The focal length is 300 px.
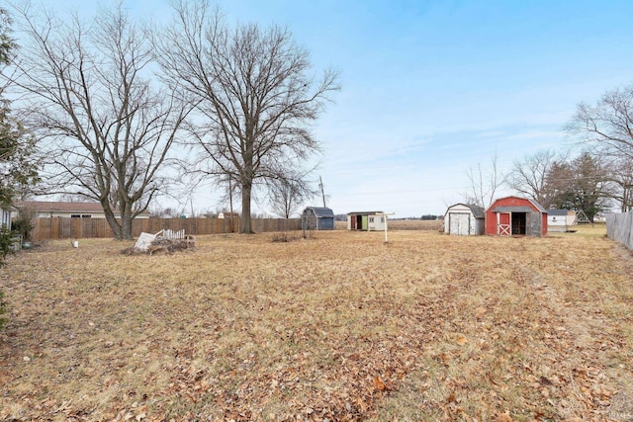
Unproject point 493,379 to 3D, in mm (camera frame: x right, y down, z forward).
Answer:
(2354, 2242, 3967)

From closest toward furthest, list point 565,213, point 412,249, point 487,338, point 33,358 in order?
point 33,358, point 487,338, point 412,249, point 565,213

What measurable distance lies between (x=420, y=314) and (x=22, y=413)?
6044 mm

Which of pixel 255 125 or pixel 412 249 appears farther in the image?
pixel 255 125

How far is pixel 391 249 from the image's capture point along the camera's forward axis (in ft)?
46.5

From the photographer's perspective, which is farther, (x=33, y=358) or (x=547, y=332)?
(x=547, y=332)

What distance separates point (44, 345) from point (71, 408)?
181cm

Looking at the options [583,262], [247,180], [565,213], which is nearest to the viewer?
[583,262]

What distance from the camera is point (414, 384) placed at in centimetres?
390

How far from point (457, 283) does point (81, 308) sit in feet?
29.1

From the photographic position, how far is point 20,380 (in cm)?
363

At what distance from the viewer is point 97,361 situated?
4.16 meters

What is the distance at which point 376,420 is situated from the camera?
3.33 meters

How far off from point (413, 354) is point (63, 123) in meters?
19.1

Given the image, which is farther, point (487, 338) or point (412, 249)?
point (412, 249)

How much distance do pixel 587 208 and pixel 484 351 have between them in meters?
60.1

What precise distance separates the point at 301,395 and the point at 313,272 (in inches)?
217

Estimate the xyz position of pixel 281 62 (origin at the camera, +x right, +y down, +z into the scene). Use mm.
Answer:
(-2469, -10434, 20922)

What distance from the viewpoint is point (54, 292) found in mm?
6621

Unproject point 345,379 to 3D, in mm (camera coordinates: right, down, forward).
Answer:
(390, 2260, 3975)

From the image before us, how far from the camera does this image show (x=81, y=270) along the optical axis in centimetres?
859

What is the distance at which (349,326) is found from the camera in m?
5.50

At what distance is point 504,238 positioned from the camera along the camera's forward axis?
67.1 ft
